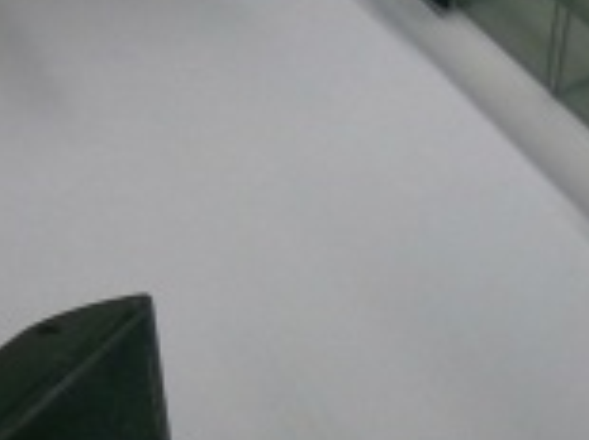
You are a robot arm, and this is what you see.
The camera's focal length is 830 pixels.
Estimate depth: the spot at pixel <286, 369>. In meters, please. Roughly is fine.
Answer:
0.18 meters
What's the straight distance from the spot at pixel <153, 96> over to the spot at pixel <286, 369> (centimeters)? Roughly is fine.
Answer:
10 centimeters
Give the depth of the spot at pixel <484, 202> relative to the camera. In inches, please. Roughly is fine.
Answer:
8 inches
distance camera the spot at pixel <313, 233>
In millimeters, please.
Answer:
200 millimeters
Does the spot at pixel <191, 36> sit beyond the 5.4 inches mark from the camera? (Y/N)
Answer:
Y
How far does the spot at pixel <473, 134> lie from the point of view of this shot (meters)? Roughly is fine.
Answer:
0.22 meters
